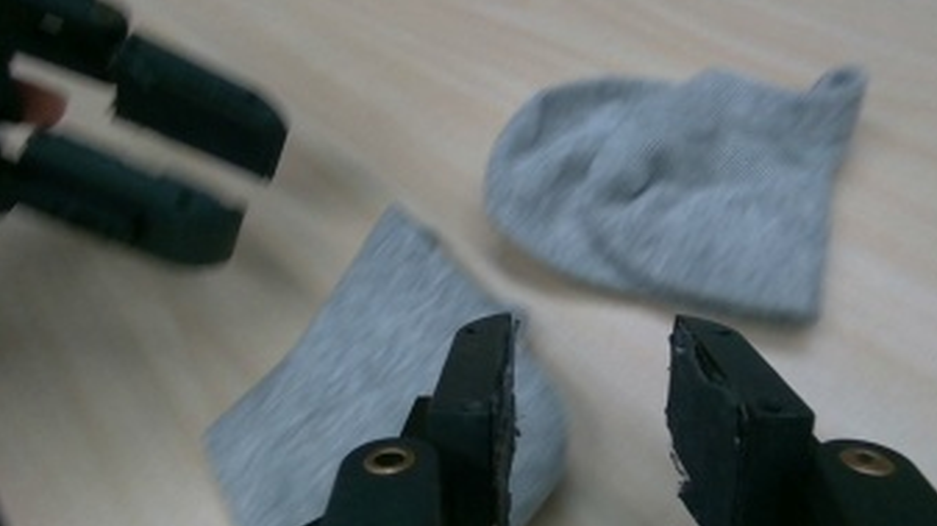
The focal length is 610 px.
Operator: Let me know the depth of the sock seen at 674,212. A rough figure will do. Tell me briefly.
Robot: Estimated at 165 millimetres.
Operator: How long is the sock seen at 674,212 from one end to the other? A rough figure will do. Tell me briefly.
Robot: I'd say 92 millimetres.
